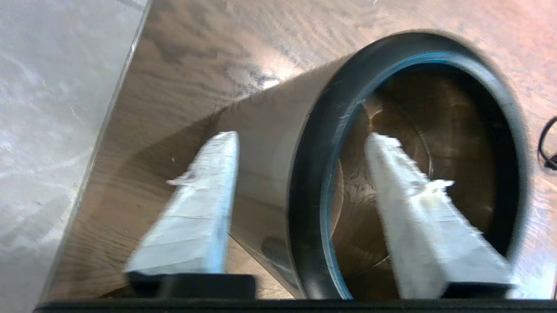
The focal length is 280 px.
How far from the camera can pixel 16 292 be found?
1.124 feet

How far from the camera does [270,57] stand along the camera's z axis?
0.421 metres
